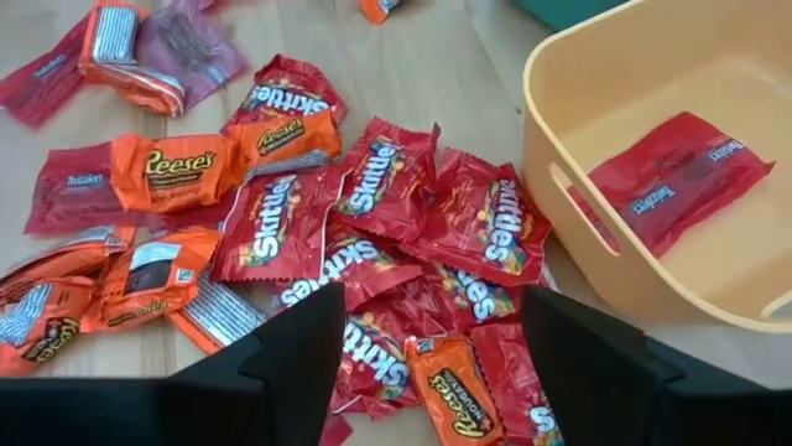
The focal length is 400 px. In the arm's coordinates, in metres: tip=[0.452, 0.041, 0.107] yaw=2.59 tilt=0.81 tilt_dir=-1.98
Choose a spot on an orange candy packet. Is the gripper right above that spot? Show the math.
Orange candy packet: pixel (441, 359)
Spot straight below the gripper: (447, 344)
Gap right in the image ≈ -0.003 m
Gap up in the image ≈ -0.007 m
Image right, in the arm's axes = (cos(yaw), sin(yaw)) = (cos(2.59), sin(2.59)) = (-0.852, 0.524)
Image up, in the arm's axes = (-sin(yaw), cos(yaw)) = (-0.524, -0.852)
Move = gap right × image right + gap up × image up = -0.003 × (-0.852, 0.524) + (-0.007) × (-0.524, -0.852) = (0.006, 0.004) m
Target = tip + move = (0.452, 0.041) + (0.006, 0.004) = (0.458, 0.045) m
Distance to move = √(0.006² + 0.004²) = 0.007 m
Lined up (within 0.02 m)? 0.007 < 0.02, so yes
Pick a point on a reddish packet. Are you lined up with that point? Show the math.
Reddish packet: pixel (485, 234)
Spot straight below the gripper: (447, 344)
Gap right in the image ≈ 0.022 m
Gap up in the image ≈ 0.056 m
Image right, in the arm's axes = (cos(yaw), sin(yaw)) = (cos(2.59), sin(2.59)) = (-0.852, 0.524)
Image up, in the arm's axes = (-sin(yaw), cos(yaw)) = (-0.524, -0.852)
Move = gap right × image right + gap up × image up = 0.022 × (-0.852, 0.524) + 0.056 × (-0.524, -0.852) = (-0.048, -0.036) m
Target = tip + move = (0.452, 0.041) + (-0.048, -0.036) = (0.404, 0.005) m
Distance to move = √((-0.048)² + (-0.036)²) = 0.060 m
Lined up (within 0.02 m)? 0.060 ≥ 0.02, so no
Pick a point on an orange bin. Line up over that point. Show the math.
Orange bin: pixel (663, 57)
Spot straight below the gripper: (447, 344)
Gap right in the image ≈ 0.132 m
Gap up in the image ≈ 0.156 m
Image right, in the arm's axes = (cos(yaw), sin(yaw)) = (cos(2.59), sin(2.59)) = (-0.852, 0.524)
Image up, in the arm's axes = (-sin(yaw), cos(yaw)) = (-0.524, -0.852)
Move = gap right × image right + gap up × image up = 0.132 × (-0.852, 0.524) + 0.156 × (-0.524, -0.852) = (-0.194, -0.064) m
Target = tip + move = (0.452, 0.041) + (-0.194, -0.064) = (0.258, -0.023) m
Distance to move = √((-0.194)² + (-0.064)²) = 0.204 m
Lined up to begin with (within 0.02 m)? 0.204 ≥ 0.02, so no
